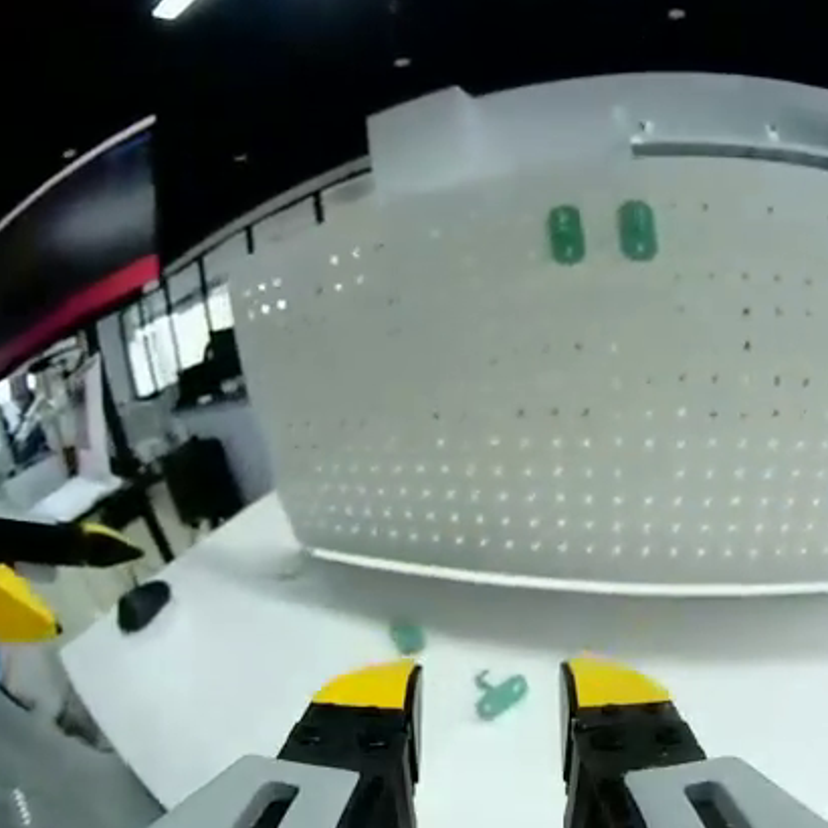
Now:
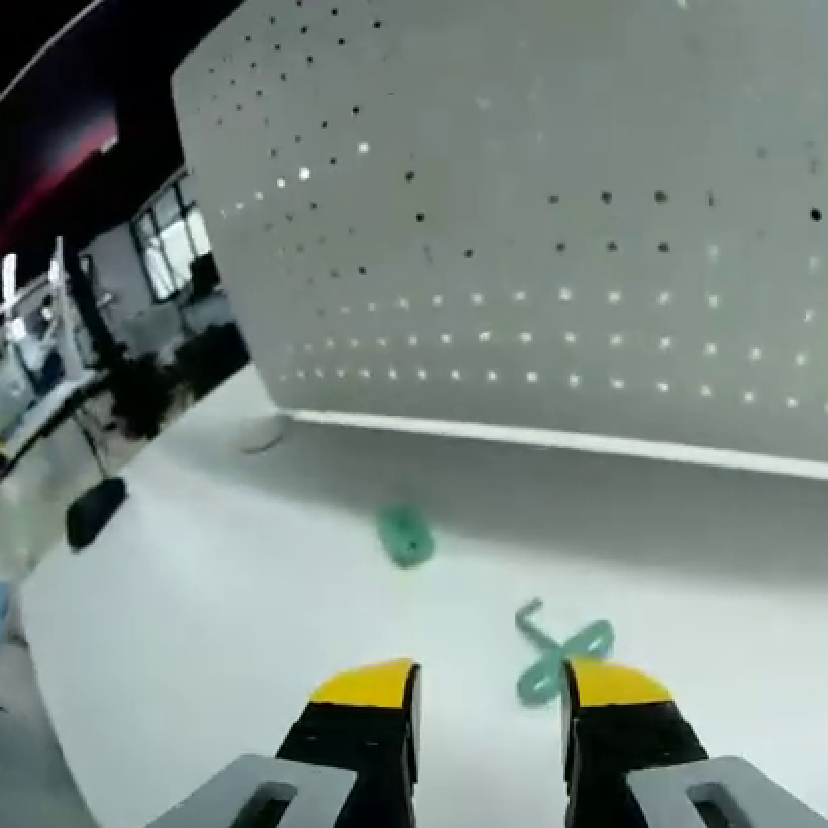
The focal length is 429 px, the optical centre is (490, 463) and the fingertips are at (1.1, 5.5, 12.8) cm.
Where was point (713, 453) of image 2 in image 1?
[639, 585]
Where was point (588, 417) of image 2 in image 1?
[543, 565]
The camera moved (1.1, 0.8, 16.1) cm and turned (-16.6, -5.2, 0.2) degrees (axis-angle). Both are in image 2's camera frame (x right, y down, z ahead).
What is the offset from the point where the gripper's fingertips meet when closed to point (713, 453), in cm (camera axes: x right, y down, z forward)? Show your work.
Same point in image 1: (639, 585)
Lens distortion: too large to triangulate
Estimated depth ≈ 23.3 cm
Right of the camera ≈ 13.4 cm
Down from the camera ≈ -0.6 cm
Offset = (right, down, depth) - fingertips = (13.4, -0.6, 23.3) - (1.1, 5.5, 12.8) = (12.3, -6.1, 10.5) cm
Is that point where the fingertips would close? no
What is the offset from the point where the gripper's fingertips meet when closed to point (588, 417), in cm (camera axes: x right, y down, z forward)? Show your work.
Same point in image 1: (543, 565)
Lens distortion: too large to triangulate
Estimated depth ≈ 25.4 cm
Right of the camera = (x - centre x) · depth / focal length = (588 - 490) · 25.4 / 429 = 5.8 cm
Down from the camera = (y - centre y) · depth / focal length = (417 - 463) · 25.4 / 429 = -2.7 cm
Offset = (right, down, depth) - fingertips = (5.8, -2.7, 25.4) - (1.1, 5.5, 12.8) = (4.7, -8.2, 12.6) cm
Is that point where the fingertips would close? no
